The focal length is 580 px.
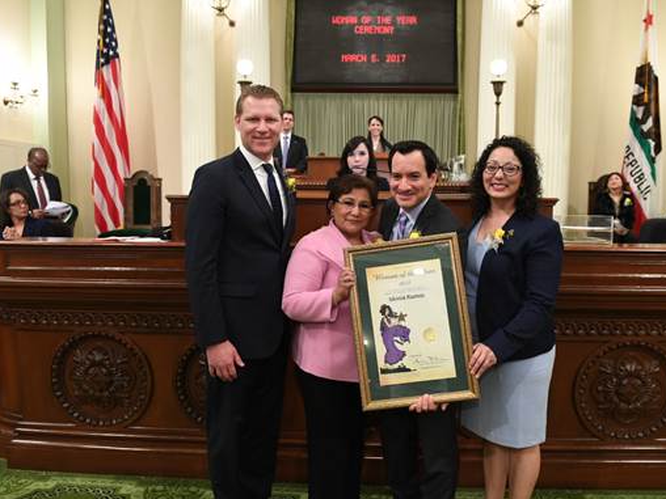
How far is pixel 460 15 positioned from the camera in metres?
10.3

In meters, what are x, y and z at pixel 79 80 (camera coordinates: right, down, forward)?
(-4.67, -3.12, 10.81)

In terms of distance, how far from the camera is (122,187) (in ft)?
31.4

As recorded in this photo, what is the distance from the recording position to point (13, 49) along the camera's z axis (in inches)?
382

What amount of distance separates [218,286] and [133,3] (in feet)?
32.7

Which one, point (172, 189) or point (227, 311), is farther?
point (172, 189)

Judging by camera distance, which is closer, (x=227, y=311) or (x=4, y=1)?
(x=227, y=311)

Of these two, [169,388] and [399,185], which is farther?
[169,388]

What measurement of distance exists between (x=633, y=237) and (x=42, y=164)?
7481 millimetres

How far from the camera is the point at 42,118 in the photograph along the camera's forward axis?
33.8 ft

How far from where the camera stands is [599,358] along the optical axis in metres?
2.96

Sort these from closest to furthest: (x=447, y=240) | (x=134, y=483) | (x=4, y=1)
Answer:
(x=447, y=240), (x=134, y=483), (x=4, y=1)

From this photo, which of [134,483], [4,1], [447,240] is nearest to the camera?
[447,240]

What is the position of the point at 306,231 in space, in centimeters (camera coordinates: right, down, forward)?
(-14, -10, 302)

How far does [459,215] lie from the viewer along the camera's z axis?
3013mm

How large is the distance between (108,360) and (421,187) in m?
2.04

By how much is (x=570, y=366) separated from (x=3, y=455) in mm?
3174

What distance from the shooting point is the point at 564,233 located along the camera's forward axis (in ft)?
10.8

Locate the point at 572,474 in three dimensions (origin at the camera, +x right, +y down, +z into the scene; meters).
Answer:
(1.26, 1.19, 2.98)

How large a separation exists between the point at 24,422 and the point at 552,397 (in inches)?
114

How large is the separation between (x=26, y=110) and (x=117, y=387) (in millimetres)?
8547

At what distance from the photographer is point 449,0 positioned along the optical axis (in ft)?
34.0

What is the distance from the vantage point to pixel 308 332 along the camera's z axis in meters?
2.23
